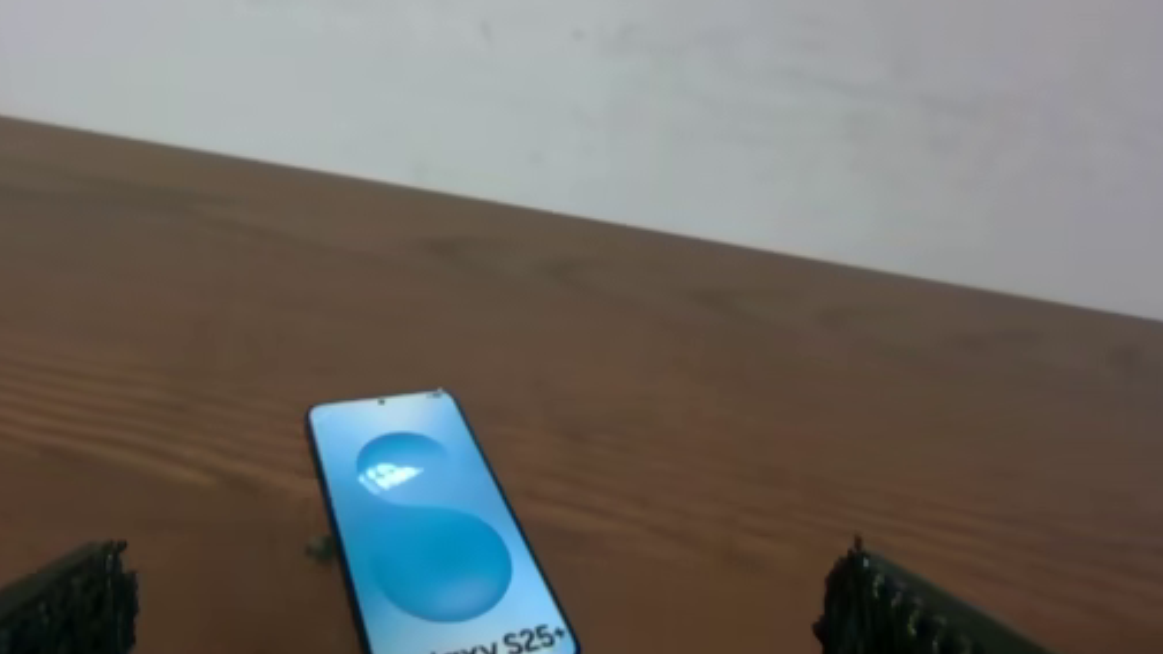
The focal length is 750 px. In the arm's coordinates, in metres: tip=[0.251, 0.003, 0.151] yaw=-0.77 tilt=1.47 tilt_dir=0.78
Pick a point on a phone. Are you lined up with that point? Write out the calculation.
Phone: pixel (466, 632)
Spot straight below the gripper: below the image
Error right in the image ≈ 0.021 m
Error up in the image ≈ 0.106 m
Image right, in the arm's axes = (cos(yaw), sin(yaw)) = (cos(-0.77), sin(-0.77)) = (0.718, -0.696)
Image up, in the arm's axes = (-sin(yaw), cos(yaw)) = (0.696, 0.718)
Move = error right · image right + error up · image up = 0.021 · (0.718, -0.696) + 0.106 · (0.696, 0.718) = (0.089, 0.061) m
Goal = tip + move = (0.251, 0.003) + (0.089, 0.061) = (0.340, 0.064) m
Length of the move = √(0.089² + 0.061²) = 0.108 m
Lined up (within 0.02 m)? 0.108 ≥ 0.02, so no
